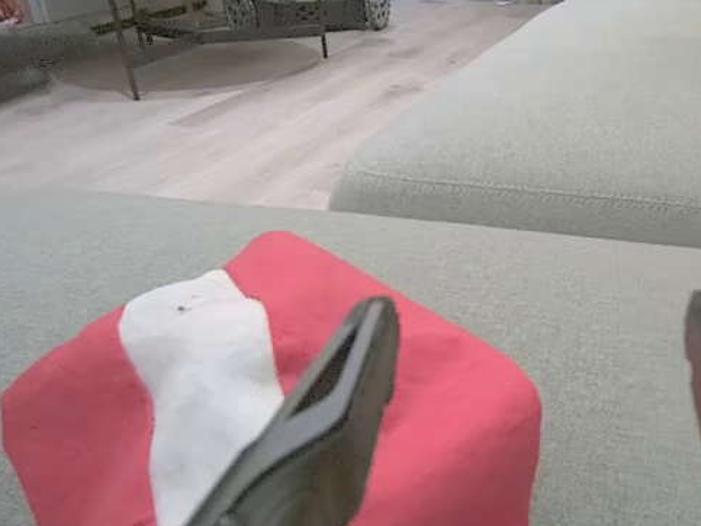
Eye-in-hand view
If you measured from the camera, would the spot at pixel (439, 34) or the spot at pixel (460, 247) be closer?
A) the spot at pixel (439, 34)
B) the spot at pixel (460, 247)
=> B
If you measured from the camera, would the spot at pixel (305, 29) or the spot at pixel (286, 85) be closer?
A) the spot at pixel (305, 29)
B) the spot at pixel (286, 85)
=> B
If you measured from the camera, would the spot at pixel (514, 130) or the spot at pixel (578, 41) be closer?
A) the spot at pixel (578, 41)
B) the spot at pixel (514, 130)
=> B
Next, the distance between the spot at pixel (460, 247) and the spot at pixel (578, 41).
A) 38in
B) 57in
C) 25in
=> C
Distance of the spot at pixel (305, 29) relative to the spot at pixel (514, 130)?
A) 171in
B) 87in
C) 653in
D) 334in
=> B
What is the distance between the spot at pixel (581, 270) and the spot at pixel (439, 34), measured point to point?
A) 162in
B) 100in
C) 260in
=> B
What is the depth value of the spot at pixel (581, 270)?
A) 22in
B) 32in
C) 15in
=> C
